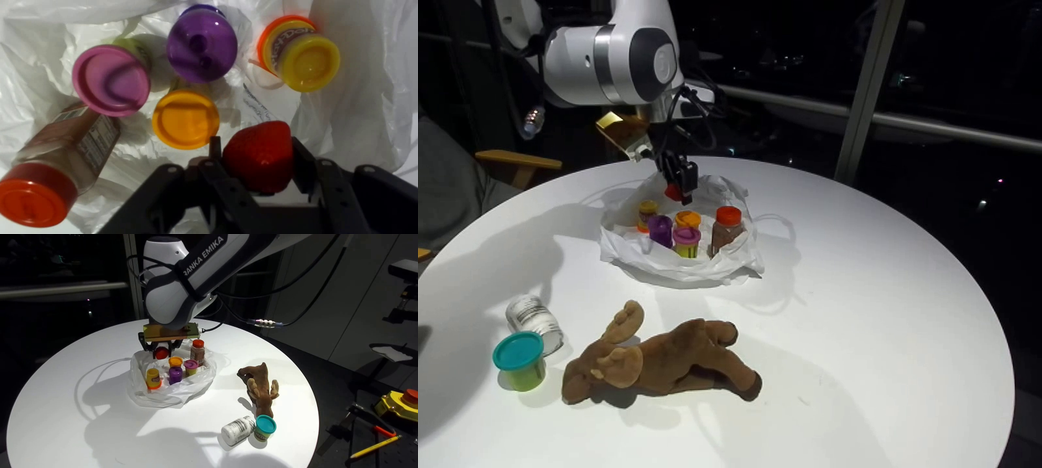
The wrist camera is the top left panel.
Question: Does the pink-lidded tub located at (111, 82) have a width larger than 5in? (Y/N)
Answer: N.

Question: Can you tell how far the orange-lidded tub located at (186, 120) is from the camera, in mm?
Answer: 180mm.

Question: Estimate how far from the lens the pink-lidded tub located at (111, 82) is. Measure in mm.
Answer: 165mm.

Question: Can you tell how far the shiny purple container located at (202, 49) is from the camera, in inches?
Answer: 5.8in.

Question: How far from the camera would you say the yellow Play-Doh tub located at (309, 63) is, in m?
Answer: 0.157m.

